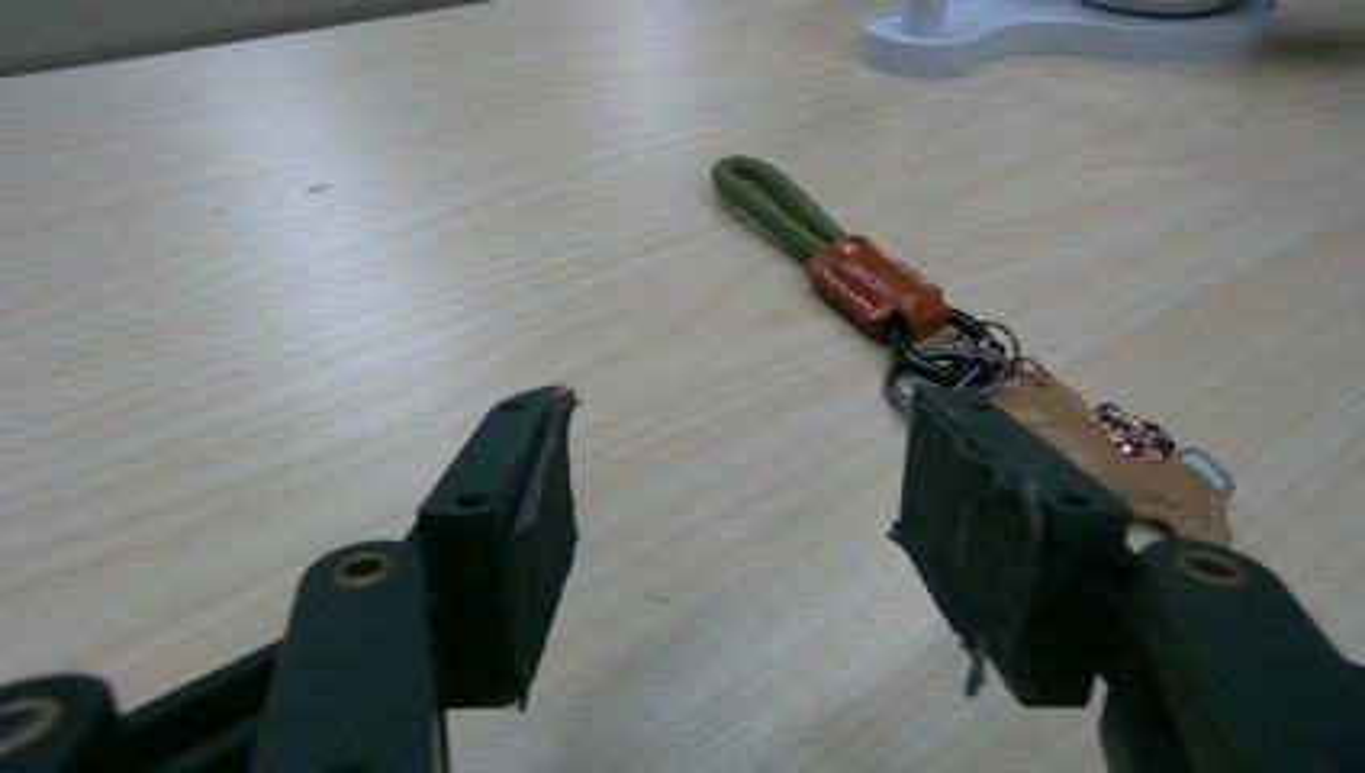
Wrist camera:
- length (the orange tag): 4.1 centimetres
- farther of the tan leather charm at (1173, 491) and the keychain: The keychain
